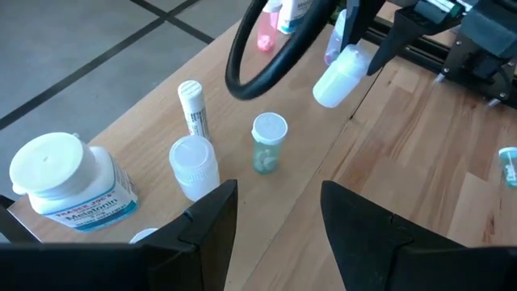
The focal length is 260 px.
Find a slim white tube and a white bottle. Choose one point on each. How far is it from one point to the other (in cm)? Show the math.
Slim white tube: pixel (192, 109), depth ≈ 20.9 cm
White bottle: pixel (195, 165), depth ≈ 17.9 cm
Gap across the image ≈ 4.4 cm
Depth gap = 20.9 - 17.9 = 3.0 cm
Straight-line distance = sqrt(gap across the image^2 + depth gap^2) = sqrt(4.4^2 + 3.0^2) = 5.3 cm
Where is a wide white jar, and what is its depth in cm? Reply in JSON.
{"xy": [69, 186], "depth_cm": 15.4}
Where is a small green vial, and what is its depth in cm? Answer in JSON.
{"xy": [268, 143], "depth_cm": 19.8}
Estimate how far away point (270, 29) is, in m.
0.313
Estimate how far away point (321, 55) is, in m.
0.336
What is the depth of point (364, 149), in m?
0.443
